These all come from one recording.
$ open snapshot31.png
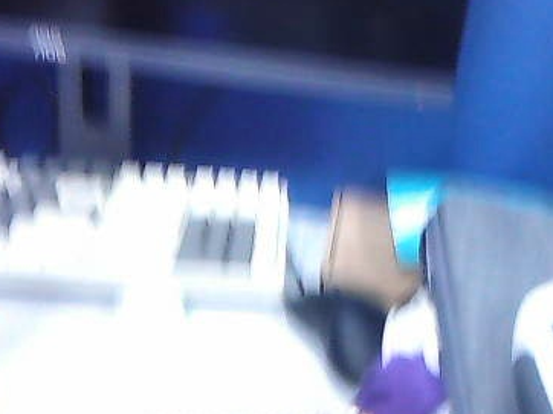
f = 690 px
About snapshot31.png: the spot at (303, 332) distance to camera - 0.509 m
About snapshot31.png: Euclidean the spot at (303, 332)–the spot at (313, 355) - 0.026 m
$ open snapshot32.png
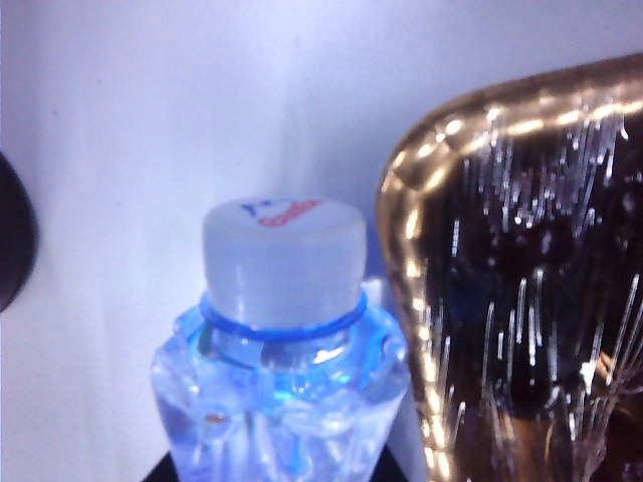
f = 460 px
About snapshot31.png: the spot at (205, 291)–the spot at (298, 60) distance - 0.187 m
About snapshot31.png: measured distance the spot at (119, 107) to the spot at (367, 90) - 0.247 m
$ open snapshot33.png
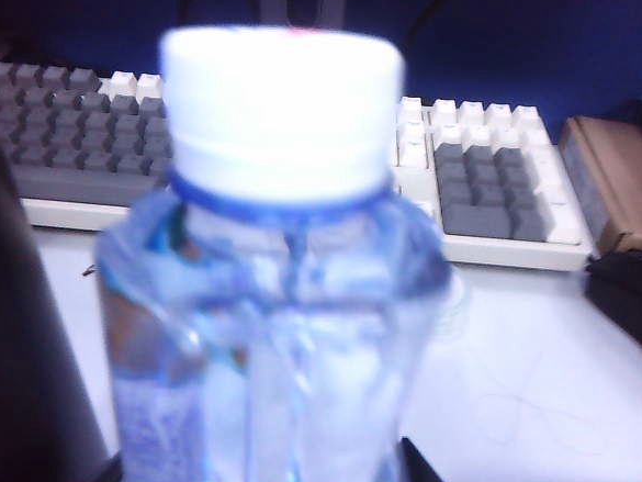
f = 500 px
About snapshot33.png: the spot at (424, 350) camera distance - 0.251 m
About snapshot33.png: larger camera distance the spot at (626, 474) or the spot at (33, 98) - the spot at (33, 98)
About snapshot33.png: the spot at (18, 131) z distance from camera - 0.317 m
